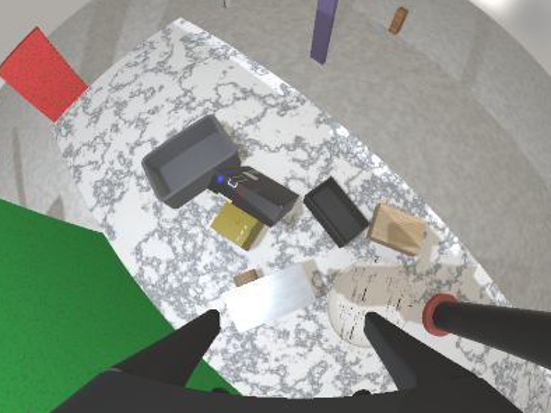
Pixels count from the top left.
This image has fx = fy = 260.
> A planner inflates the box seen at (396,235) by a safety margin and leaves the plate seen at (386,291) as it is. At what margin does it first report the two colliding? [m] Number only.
0.028
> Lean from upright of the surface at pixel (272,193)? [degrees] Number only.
30
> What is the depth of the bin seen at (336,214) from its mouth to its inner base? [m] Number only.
0.042
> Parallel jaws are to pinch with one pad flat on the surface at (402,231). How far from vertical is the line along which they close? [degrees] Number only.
0
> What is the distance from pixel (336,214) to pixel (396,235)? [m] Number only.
0.121
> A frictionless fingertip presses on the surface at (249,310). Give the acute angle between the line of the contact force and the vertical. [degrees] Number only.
0
